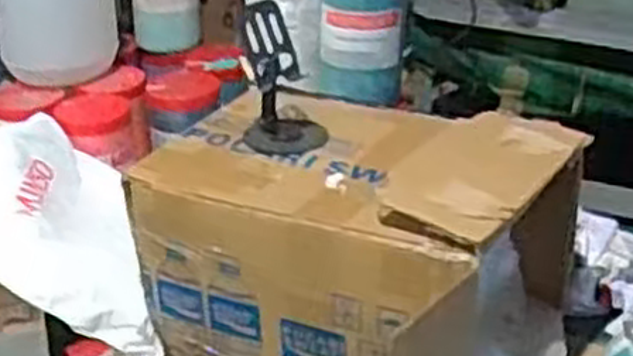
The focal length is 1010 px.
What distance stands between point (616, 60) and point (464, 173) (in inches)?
46.31

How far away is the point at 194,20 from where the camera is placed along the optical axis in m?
1.453

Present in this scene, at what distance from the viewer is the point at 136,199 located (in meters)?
0.948

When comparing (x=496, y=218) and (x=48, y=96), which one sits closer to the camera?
(x=496, y=218)

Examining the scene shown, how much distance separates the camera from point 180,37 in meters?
1.449

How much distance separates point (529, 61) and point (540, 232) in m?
1.061

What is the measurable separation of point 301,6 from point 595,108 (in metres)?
0.969

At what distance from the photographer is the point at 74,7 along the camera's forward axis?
131.5 centimetres

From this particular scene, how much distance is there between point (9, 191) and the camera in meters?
1.055

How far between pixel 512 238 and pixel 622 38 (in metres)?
1.046

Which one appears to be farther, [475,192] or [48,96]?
[48,96]

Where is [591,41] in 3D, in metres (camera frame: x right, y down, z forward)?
(0.499, -0.247, 1.956)

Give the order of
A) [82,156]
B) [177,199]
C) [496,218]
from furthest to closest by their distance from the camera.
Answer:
[82,156] → [177,199] → [496,218]

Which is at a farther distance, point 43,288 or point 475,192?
point 43,288

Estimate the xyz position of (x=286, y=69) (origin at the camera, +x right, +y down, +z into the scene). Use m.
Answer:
(-0.032, -0.107, 1.020)

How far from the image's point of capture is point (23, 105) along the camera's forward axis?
1301 mm

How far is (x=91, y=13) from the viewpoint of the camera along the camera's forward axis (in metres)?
1.334

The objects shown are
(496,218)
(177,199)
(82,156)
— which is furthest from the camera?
(82,156)

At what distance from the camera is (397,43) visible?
119.3 cm

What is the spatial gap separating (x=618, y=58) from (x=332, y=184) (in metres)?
1.171

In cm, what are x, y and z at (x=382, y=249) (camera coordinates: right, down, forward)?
(5.2, 5.8, 82.2)

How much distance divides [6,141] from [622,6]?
1.236 meters

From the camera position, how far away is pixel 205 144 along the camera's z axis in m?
1.005
